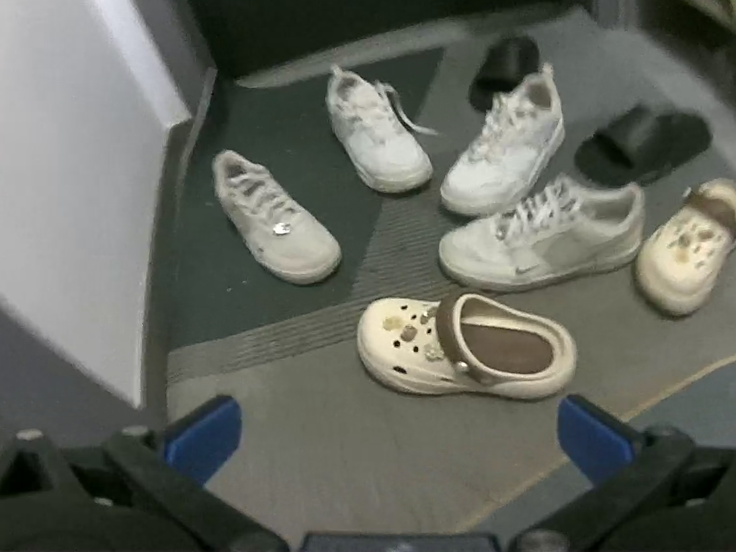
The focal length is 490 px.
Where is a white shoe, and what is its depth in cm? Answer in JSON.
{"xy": [280, 231], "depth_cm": 68.0}
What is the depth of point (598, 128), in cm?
79.0
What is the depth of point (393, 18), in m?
1.068
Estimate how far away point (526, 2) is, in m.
1.093
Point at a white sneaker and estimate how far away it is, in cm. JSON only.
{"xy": [522, 135], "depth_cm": 68.3}
